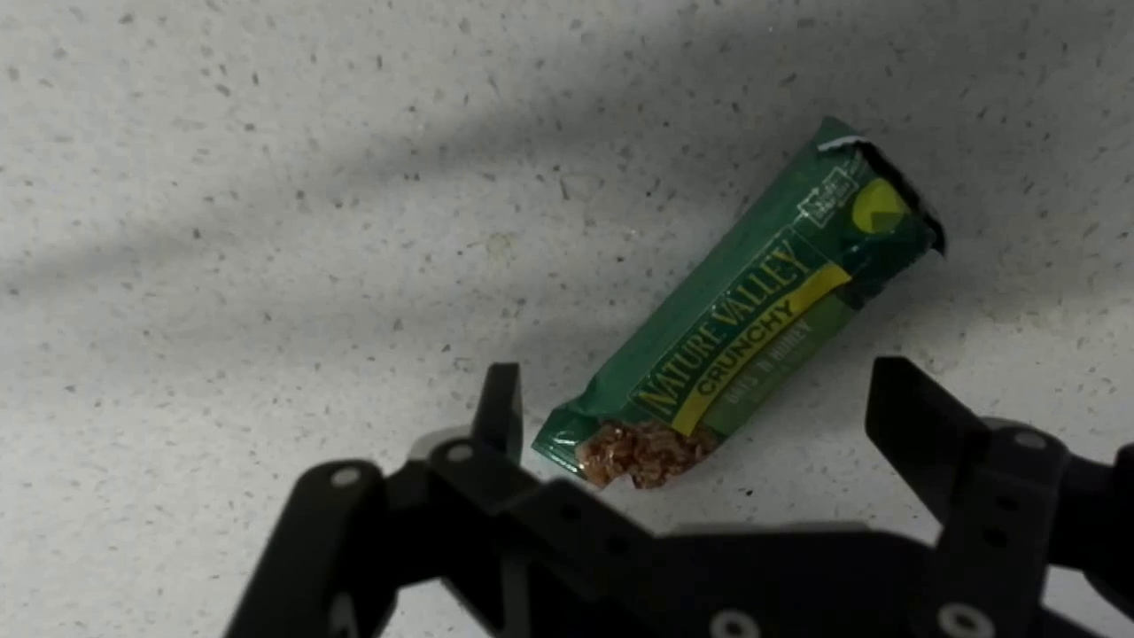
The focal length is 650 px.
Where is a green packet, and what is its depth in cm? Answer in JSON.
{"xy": [840, 224], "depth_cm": 16.4}
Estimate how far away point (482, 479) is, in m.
0.10
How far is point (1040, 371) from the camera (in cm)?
22.7
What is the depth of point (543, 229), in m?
0.18
